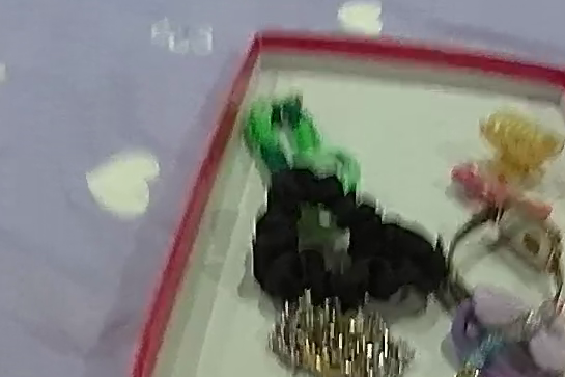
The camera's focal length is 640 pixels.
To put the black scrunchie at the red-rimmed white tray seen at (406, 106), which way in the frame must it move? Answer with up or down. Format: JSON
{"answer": "up"}
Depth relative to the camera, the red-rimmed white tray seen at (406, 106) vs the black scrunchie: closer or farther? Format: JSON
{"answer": "farther"}
